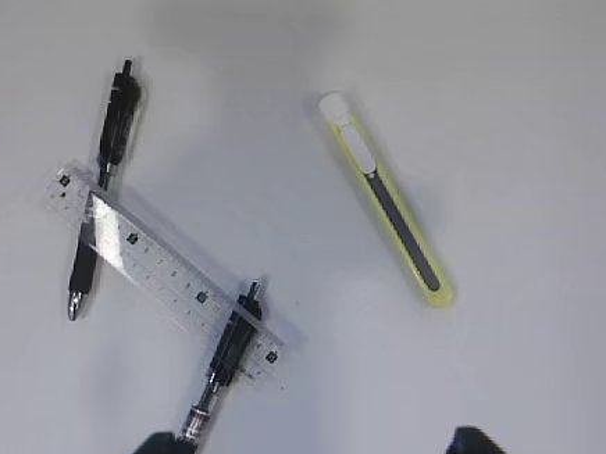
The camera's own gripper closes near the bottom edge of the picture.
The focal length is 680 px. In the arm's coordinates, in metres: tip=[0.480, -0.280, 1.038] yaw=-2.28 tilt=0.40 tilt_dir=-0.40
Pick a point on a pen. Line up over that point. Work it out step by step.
Pen: at (124, 90)
Going straight down, the gripper lands at: (355, 332)
Offset right in the image ≈ -0.128 m
Offset up in the image ≈ 0.132 m
Image right, in the arm's axes = (cos(yaw), sin(yaw)) = (cos(-2.28), sin(-2.28)) = (-0.651, -0.759)
Image up, in the arm's axes = (-sin(yaw), cos(yaw)) = (0.759, -0.651)
Move = offset right × image right + offset up × image up = -0.128 × (-0.651, -0.759) + 0.132 × (0.759, -0.651) = (0.184, 0.011) m
Target = tip + move = (0.480, -0.280) + (0.184, 0.011) = (0.664, -0.269) m
Length of the move = √(0.184² + 0.011²) = 0.184 m
Lined up before the move (within 0.02 m)? 0.184 ≥ 0.02, so no
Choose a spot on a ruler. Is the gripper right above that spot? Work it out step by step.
Ruler: at (136, 250)
Going straight down, the gripper lands at: (355, 332)
Offset right in the image ≈ -0.119 m
Offset up in the image ≈ 0.045 m
Image right, in the arm's axes = (cos(yaw), sin(yaw)) = (cos(-2.28), sin(-2.28)) = (-0.651, -0.759)
Image up, in the arm's axes = (-sin(yaw), cos(yaw)) = (0.759, -0.651)
Move = offset right × image right + offset up × image up = -0.119 × (-0.651, -0.759) + 0.045 × (0.759, -0.651) = (0.112, 0.061) m
Target = tip + move = (0.480, -0.280) + (0.112, 0.061) = (0.592, -0.219) m
Length of the move = √(0.112² + 0.061²) = 0.128 m
Lined up (within 0.02 m)? 0.128 ≥ 0.02, so no
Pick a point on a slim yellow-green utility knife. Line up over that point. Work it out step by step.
Slim yellow-green utility knife: at (392, 211)
Going straight down, the gripper lands at: (355, 332)
Offset right in the image ≈ 0.018 m
Offset up in the image ≈ 0.065 m
Image right, in the arm's axes = (cos(yaw), sin(yaw)) = (cos(-2.28), sin(-2.28)) = (-0.651, -0.759)
Image up, in the arm's axes = (-sin(yaw), cos(yaw)) = (0.759, -0.651)
Move = offset right × image right + offset up × image up = 0.018 × (-0.651, -0.759) + 0.065 × (0.759, -0.651) = (0.038, -0.056) m
Target = tip + move = (0.480, -0.280) + (0.038, -0.056) = (0.518, -0.336) m
Length of the move = √(0.038² + (-0.056)²) = 0.068 m
Lined up before the move (within 0.02 m)? 0.068 ≥ 0.02, so no
